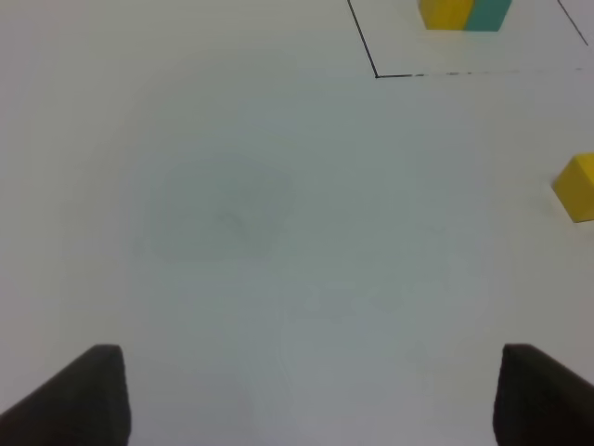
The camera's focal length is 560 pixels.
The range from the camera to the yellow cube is 0.429 m.
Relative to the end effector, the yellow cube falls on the right.
